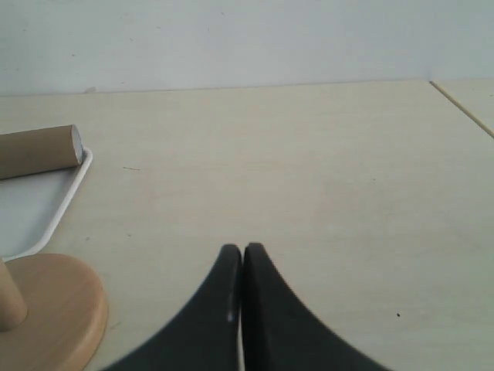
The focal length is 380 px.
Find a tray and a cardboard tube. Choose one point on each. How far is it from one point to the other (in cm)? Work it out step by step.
Tray: pixel (35, 201), depth ~ 41.5 cm
Cardboard tube: pixel (52, 148), depth ~ 43.8 cm
Difference across the image ~ 5.8 cm
Depth difference = 43.8 - 41.5 = 2.3 cm
Distance = sqrt(difference across the image**2 + depth difference**2) = sqrt(5.8**2 + 2.3**2) = 6.2 cm
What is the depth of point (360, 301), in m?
0.30
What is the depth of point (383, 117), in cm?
55.8
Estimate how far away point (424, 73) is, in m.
0.66
